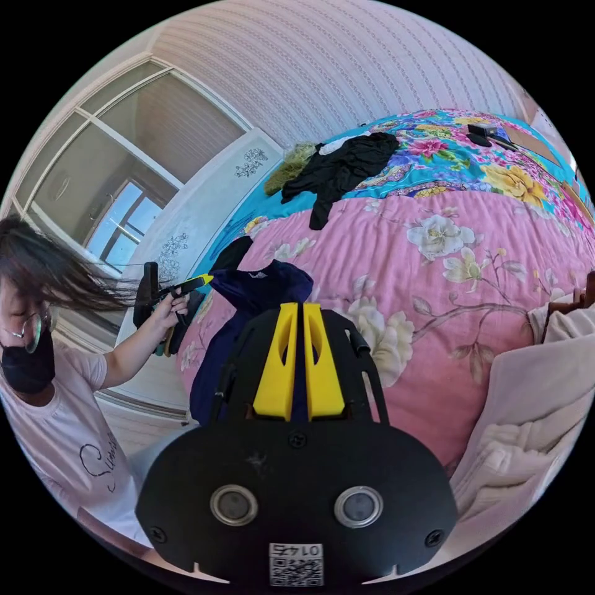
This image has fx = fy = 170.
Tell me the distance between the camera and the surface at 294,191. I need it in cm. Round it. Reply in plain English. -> It's roughly 76 cm from the lens.
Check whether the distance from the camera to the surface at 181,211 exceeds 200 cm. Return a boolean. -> False
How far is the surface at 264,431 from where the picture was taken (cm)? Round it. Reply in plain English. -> 5 cm.
